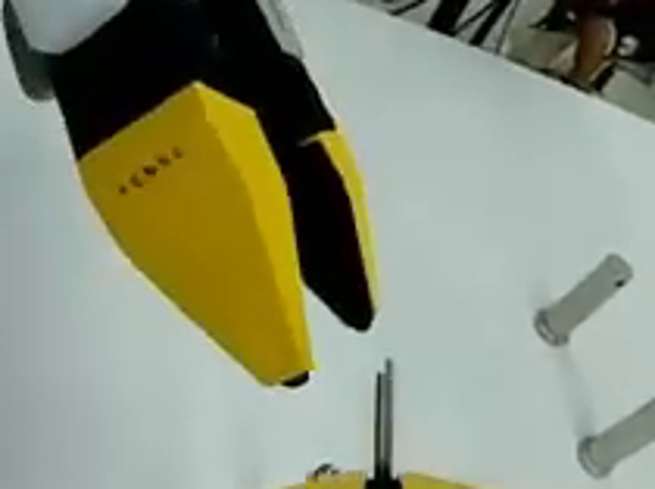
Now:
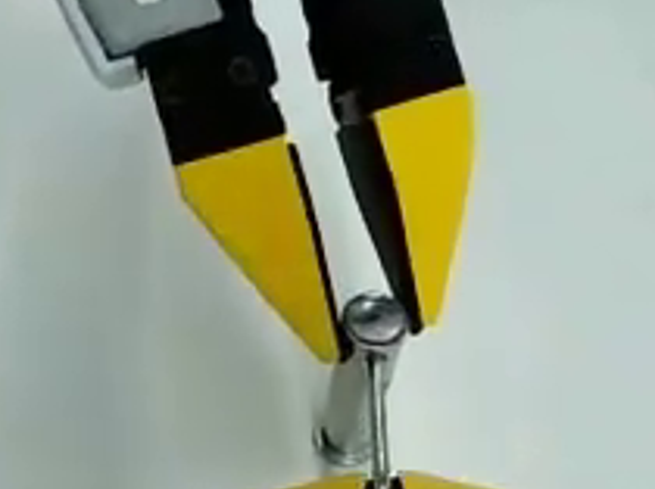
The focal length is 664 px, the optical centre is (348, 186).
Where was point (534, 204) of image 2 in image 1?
[407, 361]
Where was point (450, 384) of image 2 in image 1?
out of view
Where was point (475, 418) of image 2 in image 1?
out of view
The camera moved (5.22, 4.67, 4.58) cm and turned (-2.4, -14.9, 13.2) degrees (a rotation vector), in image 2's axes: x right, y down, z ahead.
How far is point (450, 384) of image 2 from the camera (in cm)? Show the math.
In image 1: out of view, so can't triangulate
Estimated depth ≈ 18.9 cm
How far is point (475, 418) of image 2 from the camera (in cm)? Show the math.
In image 1: out of view, so can't triangulate
Estimated depth ≈ 18.1 cm
